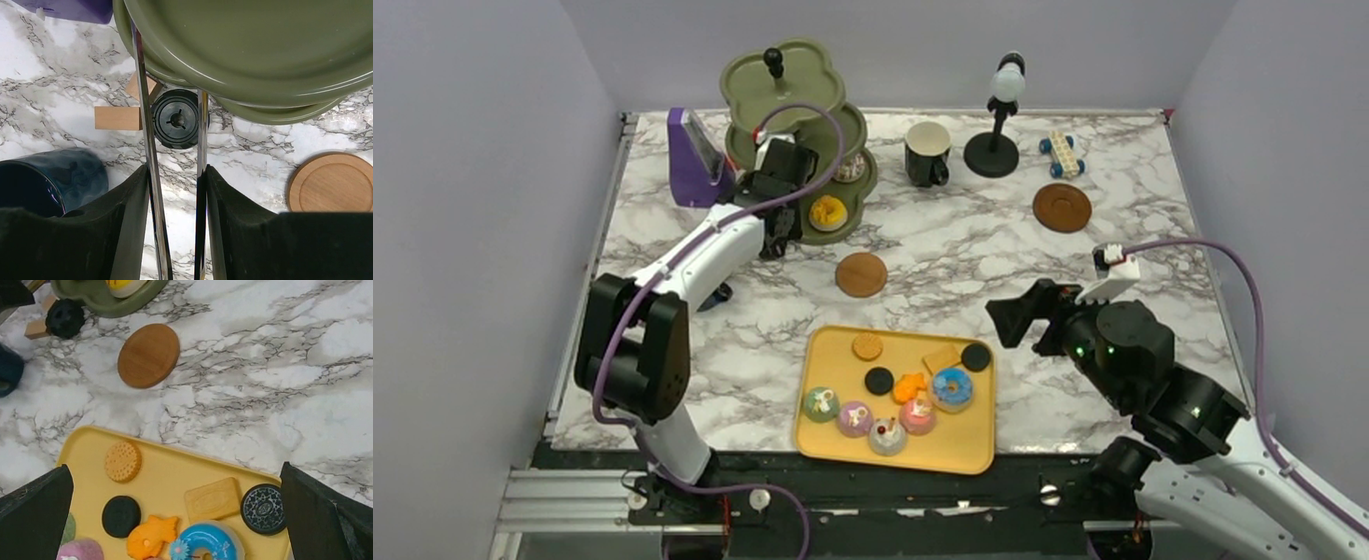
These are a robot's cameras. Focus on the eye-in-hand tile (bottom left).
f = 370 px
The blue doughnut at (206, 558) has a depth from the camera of 32.5 centimetres.
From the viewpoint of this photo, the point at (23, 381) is 58.1 centimetres away.
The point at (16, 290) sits 43.1 centimetres from the camera.
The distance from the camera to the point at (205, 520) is 34.4 centimetres.
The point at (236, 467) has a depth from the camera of 35.5 centimetres.
